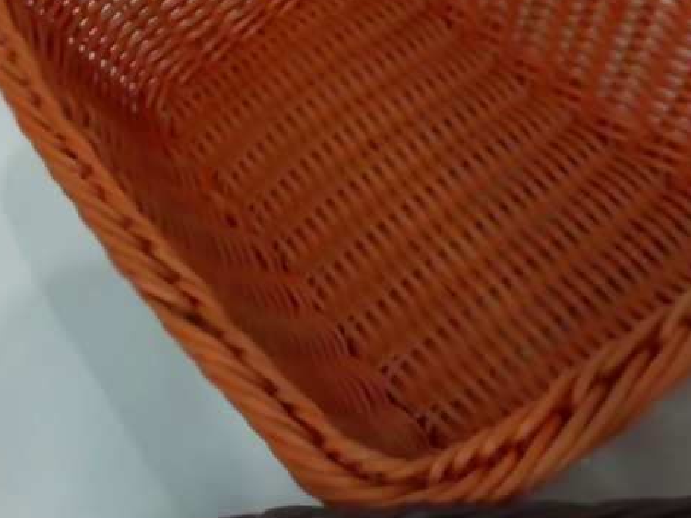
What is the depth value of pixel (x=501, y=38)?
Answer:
36.1 cm
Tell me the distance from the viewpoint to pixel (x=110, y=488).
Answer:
29.0 cm
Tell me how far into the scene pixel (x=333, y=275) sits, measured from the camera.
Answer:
31.5 cm
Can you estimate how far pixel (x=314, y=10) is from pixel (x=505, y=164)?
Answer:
12.7 cm
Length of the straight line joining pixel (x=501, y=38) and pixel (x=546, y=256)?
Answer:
10.6 cm
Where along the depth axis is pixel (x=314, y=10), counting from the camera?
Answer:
39.9 cm
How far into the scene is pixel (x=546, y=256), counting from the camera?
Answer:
30.2 cm
